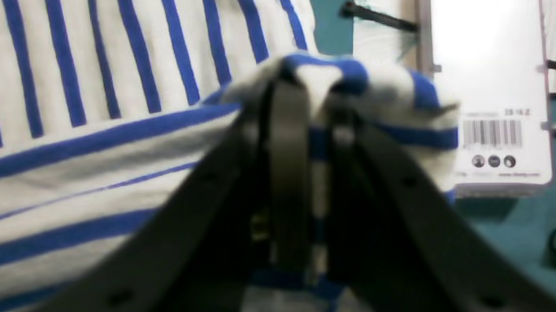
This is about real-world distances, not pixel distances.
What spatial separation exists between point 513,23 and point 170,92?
0.141m

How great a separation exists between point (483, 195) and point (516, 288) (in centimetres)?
12.3

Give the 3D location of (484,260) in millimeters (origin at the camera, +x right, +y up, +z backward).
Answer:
(30, -15, -63)

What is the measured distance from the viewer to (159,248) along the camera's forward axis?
0.069 m

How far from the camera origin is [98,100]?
0.189 metres

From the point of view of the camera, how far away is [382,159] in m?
0.087

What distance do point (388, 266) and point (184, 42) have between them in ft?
0.460

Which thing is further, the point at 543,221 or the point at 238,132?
the point at 543,221

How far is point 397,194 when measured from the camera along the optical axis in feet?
0.253

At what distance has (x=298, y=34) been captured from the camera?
185 mm

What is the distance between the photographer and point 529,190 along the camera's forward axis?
167 mm

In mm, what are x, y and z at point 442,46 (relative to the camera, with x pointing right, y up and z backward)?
(65, 43, -170)

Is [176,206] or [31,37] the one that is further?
[31,37]

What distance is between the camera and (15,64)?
191 millimetres

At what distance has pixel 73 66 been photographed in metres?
0.191

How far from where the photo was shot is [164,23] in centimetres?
18.8

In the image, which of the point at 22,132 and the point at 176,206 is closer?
the point at 176,206

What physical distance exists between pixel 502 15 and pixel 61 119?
184mm

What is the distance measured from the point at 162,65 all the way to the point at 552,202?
0.574 ft

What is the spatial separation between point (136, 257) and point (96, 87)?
0.141 metres

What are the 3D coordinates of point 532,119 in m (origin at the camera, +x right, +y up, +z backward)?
(0.099, 0.014, -0.165)
